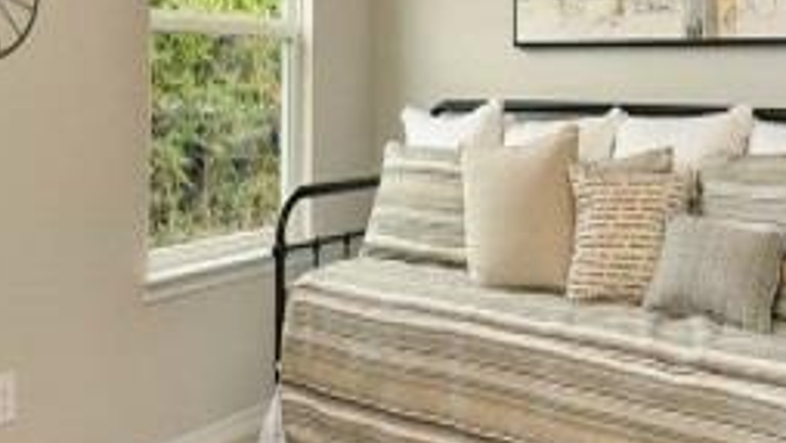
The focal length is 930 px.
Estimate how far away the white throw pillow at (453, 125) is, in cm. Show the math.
Edges: (402, 130), (505, 122)
True size ≈ 32.7 cm
Size in pixels = √((505 − 402)² + (130 − 122)²) = 103 px
Distance from the camera = focal length × true size ÷ size in pixels = 930 × 32.7 ÷ 103 = 295.3 cm
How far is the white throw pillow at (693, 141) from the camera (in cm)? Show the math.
Edges: (615, 148), (751, 133)
True size ≈ 37.4 cm
Size in pixels = √((751 − 615)² + (148 − 133)²) = 137 px
Distance from the camera = focal length × true size ÷ size in pixels = 930 × 37.4 ÷ 137 = 253.9 cm
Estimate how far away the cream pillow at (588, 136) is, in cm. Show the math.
Edges: (503, 140), (621, 125)
True size ≈ 34.4 cm
Size in pixels = √((621 − 503)² + (140 − 125)²) = 119 px
Distance from the camera = focal length × true size ÷ size in pixels = 930 × 34.4 ÷ 119 = 268.8 cm
